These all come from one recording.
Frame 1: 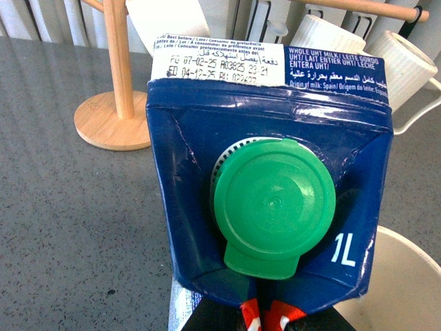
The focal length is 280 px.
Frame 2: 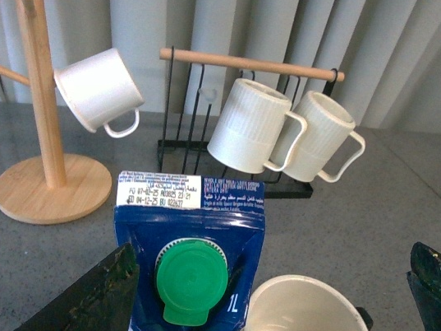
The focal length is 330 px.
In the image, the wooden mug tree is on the left.
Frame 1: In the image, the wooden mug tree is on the left.
